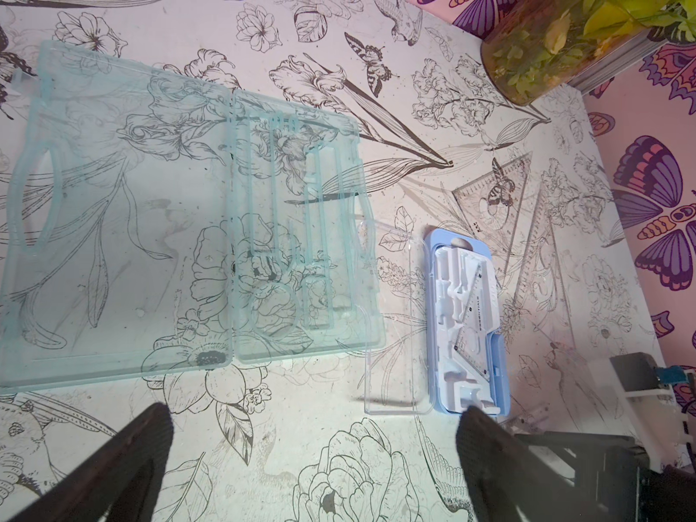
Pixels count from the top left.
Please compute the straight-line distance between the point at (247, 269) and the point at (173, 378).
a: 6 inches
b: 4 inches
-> b: 4 inches
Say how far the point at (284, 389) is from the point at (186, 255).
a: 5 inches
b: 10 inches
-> a: 5 inches
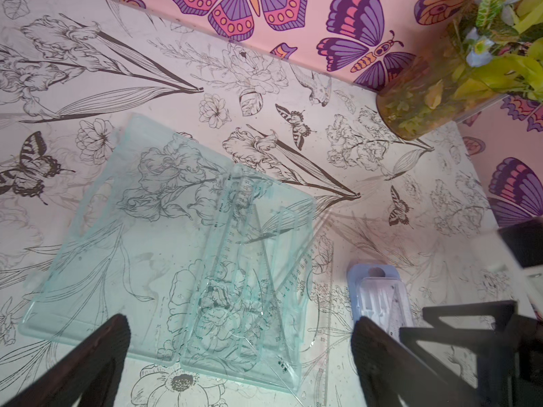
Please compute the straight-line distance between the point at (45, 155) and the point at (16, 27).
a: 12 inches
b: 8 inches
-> b: 8 inches
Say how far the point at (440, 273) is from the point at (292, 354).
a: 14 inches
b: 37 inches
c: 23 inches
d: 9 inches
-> a: 14 inches
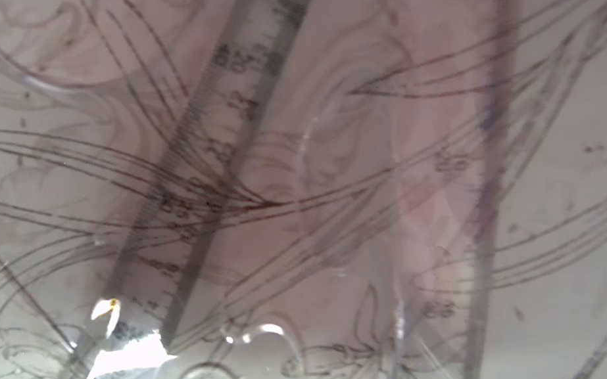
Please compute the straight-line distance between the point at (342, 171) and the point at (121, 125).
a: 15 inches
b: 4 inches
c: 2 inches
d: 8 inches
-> c: 2 inches
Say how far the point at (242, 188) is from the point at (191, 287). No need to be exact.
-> 1 inch
